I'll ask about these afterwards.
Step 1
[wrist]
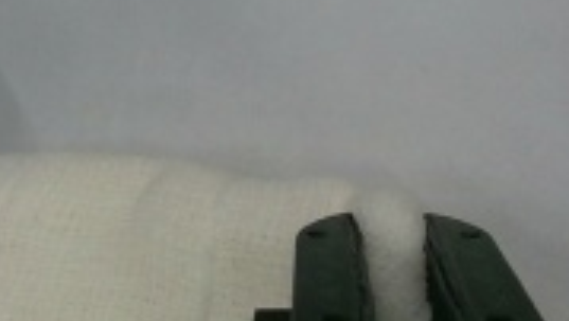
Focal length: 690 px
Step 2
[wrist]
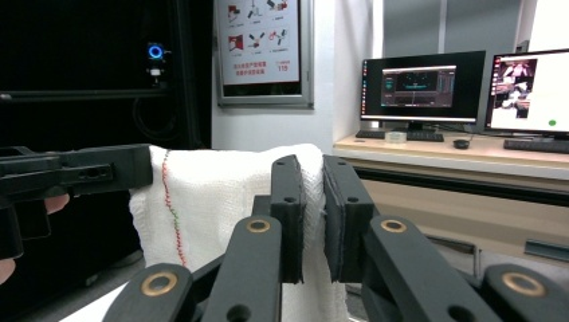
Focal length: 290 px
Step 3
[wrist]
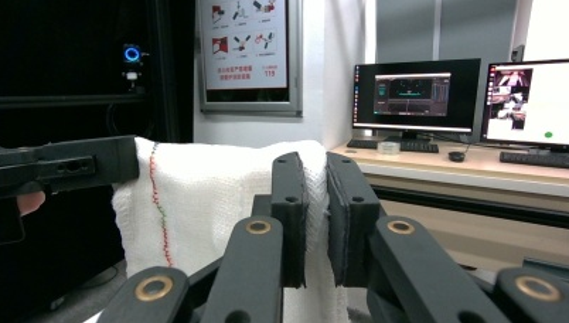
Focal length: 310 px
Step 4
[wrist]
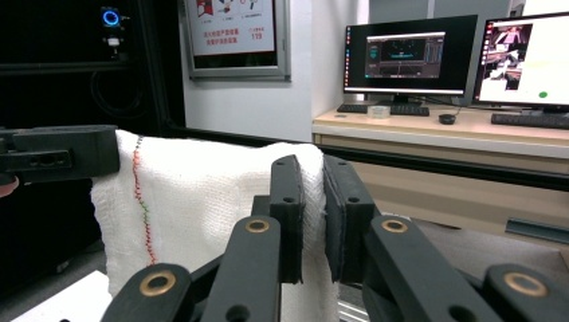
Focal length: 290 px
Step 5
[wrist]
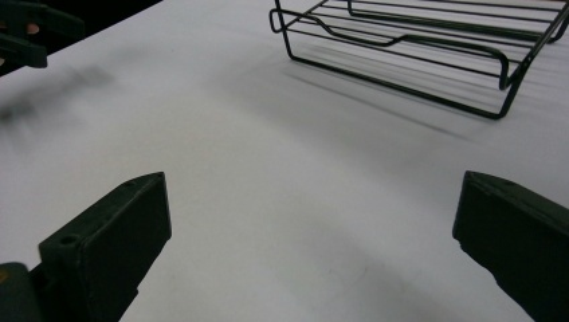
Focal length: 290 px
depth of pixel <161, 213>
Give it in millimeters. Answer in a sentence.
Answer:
The range from the camera to pixel <161, 213> is 85 millimeters.
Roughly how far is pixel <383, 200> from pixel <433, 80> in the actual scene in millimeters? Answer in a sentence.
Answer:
Taking depth into account, pixel <383, 200> and pixel <433, 80> are 126 millimeters apart.
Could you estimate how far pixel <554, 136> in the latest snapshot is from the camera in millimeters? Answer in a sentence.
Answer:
The range from the camera to pixel <554, 136> in the latest snapshot is 176 millimeters.
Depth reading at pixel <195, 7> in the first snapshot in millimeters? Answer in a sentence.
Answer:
The range from the camera to pixel <195, 7> in the first snapshot is 173 millimeters.
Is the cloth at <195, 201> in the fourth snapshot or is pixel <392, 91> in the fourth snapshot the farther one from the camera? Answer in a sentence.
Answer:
From the camera's viewpoint, the farther of the cloth at <195, 201> in the fourth snapshot and pixel <392, 91> in the fourth snapshot is pixel <392, 91> in the fourth snapshot.
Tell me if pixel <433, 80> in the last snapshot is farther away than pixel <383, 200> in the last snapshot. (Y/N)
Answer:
Y
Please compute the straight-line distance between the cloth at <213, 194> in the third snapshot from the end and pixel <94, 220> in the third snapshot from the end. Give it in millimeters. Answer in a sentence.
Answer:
The 3D distance between the cloth at <213, 194> in the third snapshot from the end and pixel <94, 220> in the third snapshot from the end comes to 1676 millimeters.
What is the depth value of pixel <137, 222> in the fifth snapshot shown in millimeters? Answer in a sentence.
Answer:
Seen from the camera, pixel <137, 222> in the fifth snapshot shown lies at a depth of 73 millimeters.
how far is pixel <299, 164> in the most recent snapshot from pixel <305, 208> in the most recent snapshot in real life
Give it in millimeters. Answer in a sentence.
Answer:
Pixel <305, 208> in the most recent snapshot and pixel <299, 164> in the most recent snapshot sit about 37 millimeters from each other.
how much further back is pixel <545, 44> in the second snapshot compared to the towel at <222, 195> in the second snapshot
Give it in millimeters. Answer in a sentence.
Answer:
Pixel <545, 44> in the second snapshot sits deeper in the scene than the towel at <222, 195> in the second snapshot, by 1801 millimeters.
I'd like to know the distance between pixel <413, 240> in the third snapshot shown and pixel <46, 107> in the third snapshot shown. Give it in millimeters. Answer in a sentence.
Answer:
The distance of pixel <413, 240> in the third snapshot shown from pixel <46, 107> in the third snapshot shown is about 1408 millimeters.
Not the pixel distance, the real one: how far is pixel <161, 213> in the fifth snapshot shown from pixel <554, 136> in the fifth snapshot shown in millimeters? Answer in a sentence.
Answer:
The Euclidean distance from pixel <161, 213> in the fifth snapshot shown to pixel <554, 136> in the fifth snapshot shown measures 222 millimeters.
